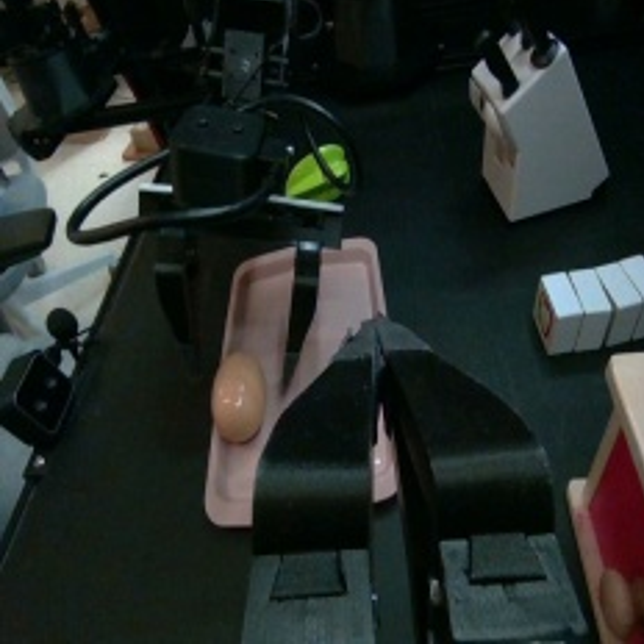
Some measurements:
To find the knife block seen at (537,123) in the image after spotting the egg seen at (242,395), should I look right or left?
right
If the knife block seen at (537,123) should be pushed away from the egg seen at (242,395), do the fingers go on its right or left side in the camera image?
left
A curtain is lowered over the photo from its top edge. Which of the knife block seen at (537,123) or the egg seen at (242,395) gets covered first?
the knife block
